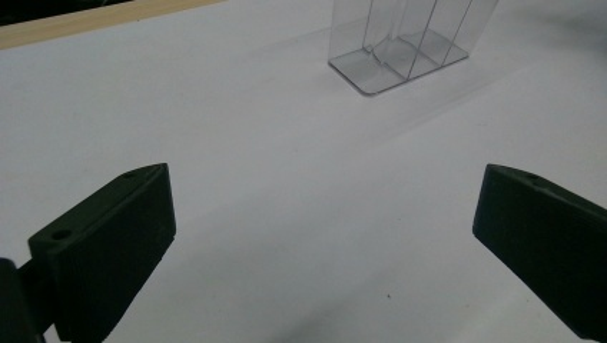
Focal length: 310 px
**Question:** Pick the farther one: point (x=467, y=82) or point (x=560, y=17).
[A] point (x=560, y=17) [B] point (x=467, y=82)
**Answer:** A

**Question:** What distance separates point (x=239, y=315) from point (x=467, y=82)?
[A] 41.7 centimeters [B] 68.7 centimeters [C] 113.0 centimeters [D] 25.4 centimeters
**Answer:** D

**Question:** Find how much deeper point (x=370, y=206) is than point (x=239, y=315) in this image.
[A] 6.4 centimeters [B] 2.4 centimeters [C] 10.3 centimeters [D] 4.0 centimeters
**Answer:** D

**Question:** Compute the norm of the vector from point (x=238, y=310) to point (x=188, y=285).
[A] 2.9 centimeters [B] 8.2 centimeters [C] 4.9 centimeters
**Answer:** A

